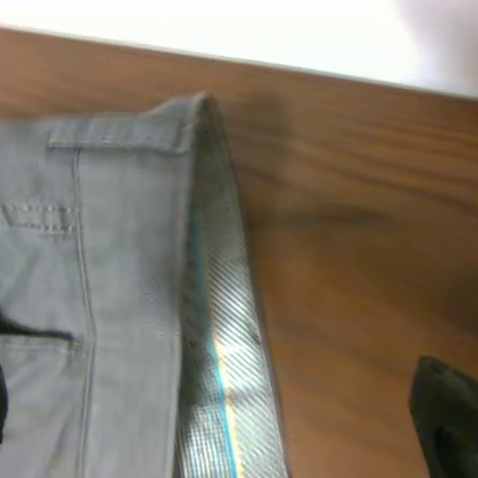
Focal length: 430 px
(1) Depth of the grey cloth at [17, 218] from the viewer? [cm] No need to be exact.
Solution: 16
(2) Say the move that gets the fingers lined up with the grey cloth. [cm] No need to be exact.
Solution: 7 left / 1 up
